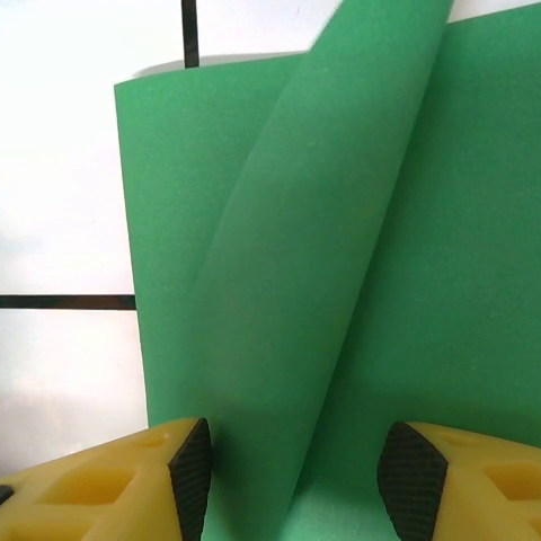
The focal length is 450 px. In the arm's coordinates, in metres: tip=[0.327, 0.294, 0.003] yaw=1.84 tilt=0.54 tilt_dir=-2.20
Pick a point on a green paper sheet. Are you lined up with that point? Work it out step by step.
Green paper sheet: pixel (264, 166)
Where the gripper would land: (307, 439)
Error right in the image ≈ -0.003 m
Error up in the image ≈ 0.056 m
Image right, in the arm's axes = (cos(yaw), sin(yaw)) = (cos(1.84), sin(1.84)) = (-0.266, 0.964)
Image up, in the arm's axes = (-sin(yaw), cos(yaw)) = (-0.964, -0.266)
Move = error right × image right + error up × image up = -0.003 × (-0.266, 0.964) + 0.056 × (-0.964, -0.266) = (-0.053, -0.018) m
Goal = tip + move = (0.327, 0.294) + (-0.053, -0.018) = (0.274, 0.276) m
Distance to move = √((-0.053)² + (-0.018)²) = 0.056 m
Lined up (within 0.02 m)? 0.056 ≥ 0.02, so no
